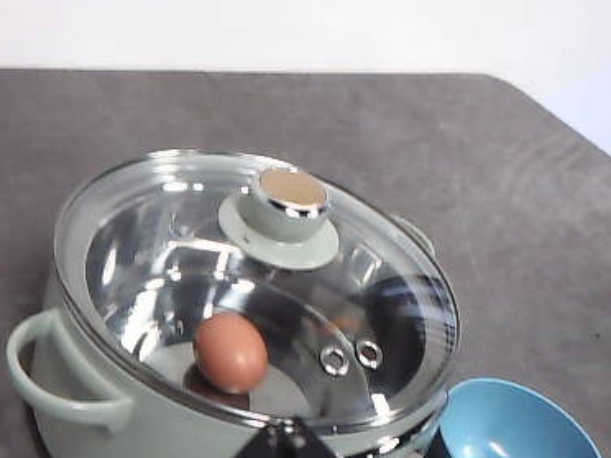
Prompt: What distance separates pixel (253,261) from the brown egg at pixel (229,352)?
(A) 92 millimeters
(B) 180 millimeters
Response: A

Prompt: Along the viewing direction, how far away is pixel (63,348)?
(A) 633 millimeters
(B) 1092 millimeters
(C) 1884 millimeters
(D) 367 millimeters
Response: D

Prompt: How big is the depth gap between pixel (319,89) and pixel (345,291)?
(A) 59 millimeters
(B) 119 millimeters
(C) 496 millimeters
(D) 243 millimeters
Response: C

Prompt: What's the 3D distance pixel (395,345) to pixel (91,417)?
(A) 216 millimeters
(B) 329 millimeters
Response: A

